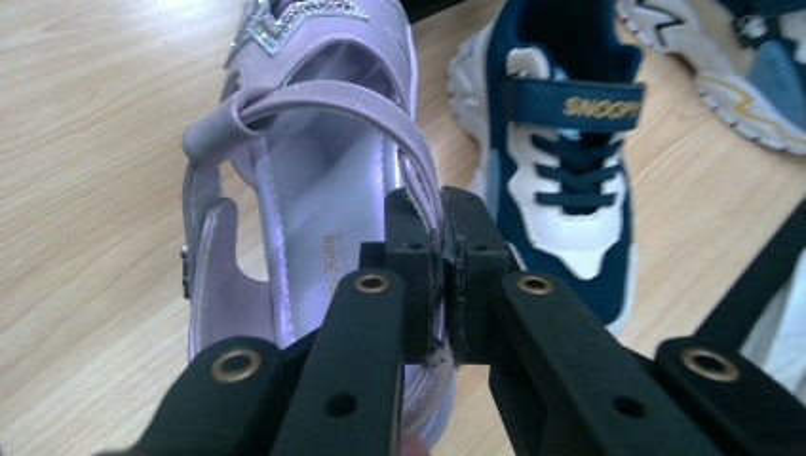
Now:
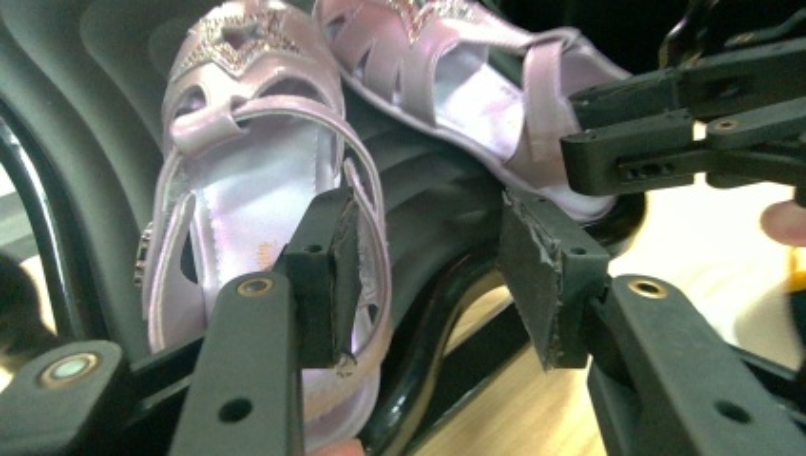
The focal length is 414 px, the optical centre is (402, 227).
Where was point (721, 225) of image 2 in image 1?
out of view
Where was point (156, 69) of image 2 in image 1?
out of view
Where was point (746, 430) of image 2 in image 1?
on the gripper
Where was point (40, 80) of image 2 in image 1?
out of view
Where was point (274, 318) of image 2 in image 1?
on the gripper
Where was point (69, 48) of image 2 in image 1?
out of view
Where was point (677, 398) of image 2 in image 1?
on the gripper
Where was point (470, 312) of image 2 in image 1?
out of view
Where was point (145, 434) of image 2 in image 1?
on the gripper
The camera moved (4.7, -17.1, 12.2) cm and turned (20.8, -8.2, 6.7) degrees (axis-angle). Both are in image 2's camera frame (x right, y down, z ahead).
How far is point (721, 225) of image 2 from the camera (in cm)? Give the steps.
In image 1: out of view, so can't triangulate
Depth by eye ~ 34.7 cm
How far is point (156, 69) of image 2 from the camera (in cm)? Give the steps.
In image 1: out of view, so can't triangulate
Depth by eye ~ 18.6 cm
